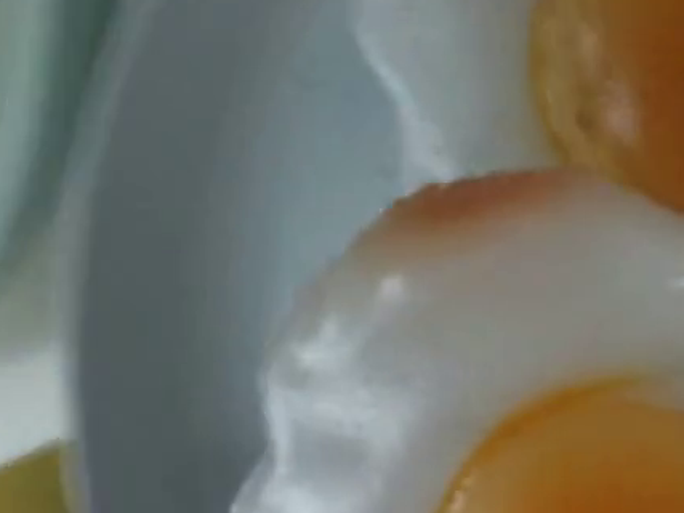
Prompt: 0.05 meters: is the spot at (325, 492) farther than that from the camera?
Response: Yes

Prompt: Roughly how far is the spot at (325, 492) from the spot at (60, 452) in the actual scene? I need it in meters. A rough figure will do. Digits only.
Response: 0.08

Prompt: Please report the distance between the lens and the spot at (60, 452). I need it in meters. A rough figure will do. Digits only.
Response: 0.21

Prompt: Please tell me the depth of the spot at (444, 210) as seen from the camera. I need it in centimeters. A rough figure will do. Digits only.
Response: 12

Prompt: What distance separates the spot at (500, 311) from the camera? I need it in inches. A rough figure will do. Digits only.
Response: 5

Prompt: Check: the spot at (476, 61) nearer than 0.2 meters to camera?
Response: Yes

